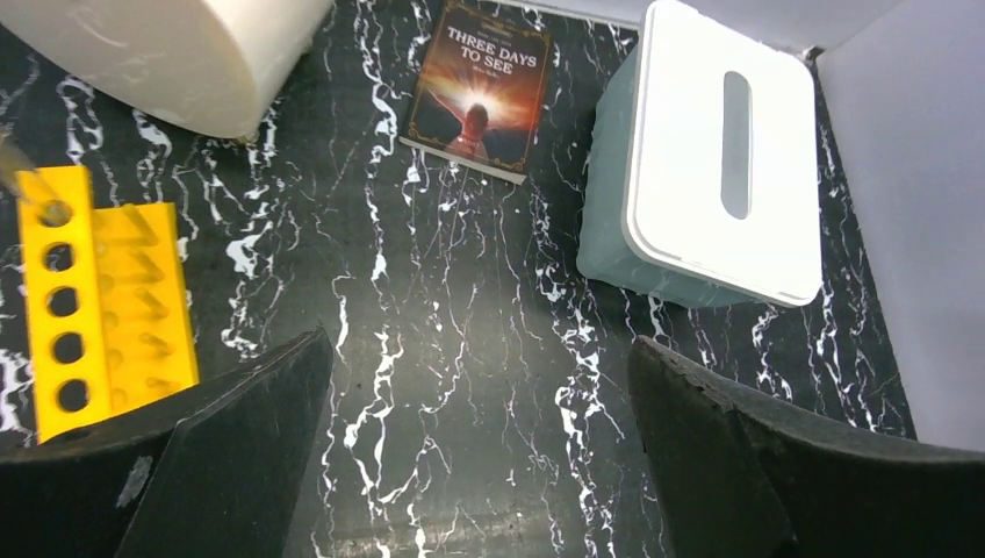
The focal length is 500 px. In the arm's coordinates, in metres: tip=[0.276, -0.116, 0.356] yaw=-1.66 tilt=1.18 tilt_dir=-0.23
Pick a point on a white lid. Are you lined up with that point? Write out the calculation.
White lid: pixel (754, 252)
Where the gripper would land, going straight down: (358, 400)
Gap right in the image ≈ 0.329 m
Gap up in the image ≈ 0.129 m
Image right, in the arm's axes = (cos(yaw), sin(yaw)) = (cos(-1.66), sin(-1.66)) = (-0.089, -0.996)
Image up, in the arm's axes = (-sin(yaw), cos(yaw)) = (0.996, -0.089)
Move = gap right × image right + gap up × image up = 0.329 × (-0.089, -0.996) + 0.129 × (0.996, -0.089) = (0.099, -0.339) m
New position = tip + move = (0.276, -0.116) + (0.099, -0.339) = (0.375, -0.455) m
Length of the move = √(0.099² + (-0.339)²) = 0.353 m
Lined up (within 0.02 m)? 0.353 ≥ 0.02, so no
